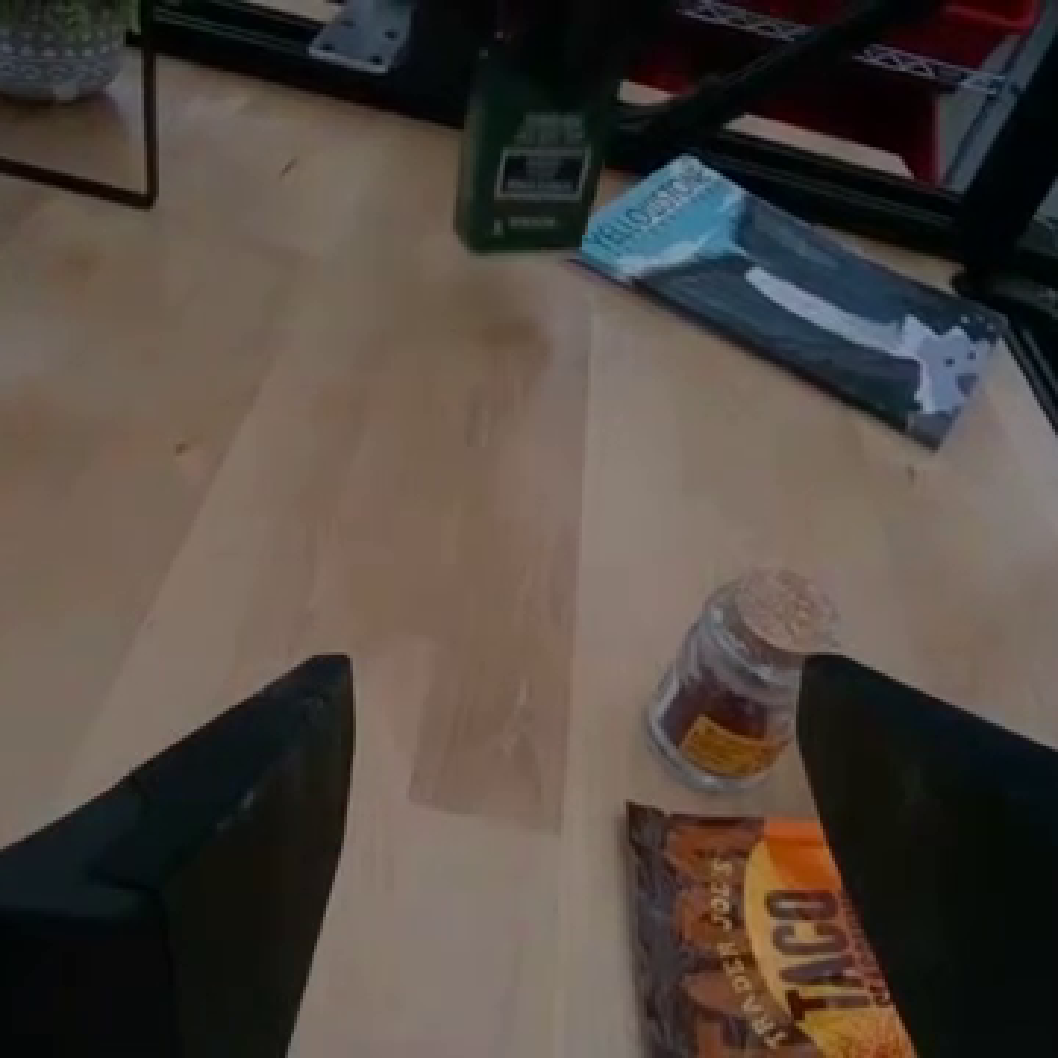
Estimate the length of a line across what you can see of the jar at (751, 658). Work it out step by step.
Actual span: about 6.7 cm
Edge pixels: (690, 782), (794, 574)
Span in the image = sqrt((794 - 690)^2 + (782 - 574)^2) = 233 px
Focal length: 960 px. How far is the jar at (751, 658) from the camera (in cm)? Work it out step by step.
Distance = focal length * actual span / span in the image = 960 * 6.7 / 233 = 27.6 cm
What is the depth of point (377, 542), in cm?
31.9
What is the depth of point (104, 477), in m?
0.312
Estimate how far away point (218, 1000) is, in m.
0.070
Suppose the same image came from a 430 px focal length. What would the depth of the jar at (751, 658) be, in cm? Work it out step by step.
Distance = focal length * actual span / span in the image = 430 * 6.7 / 233 = 12.4 cm
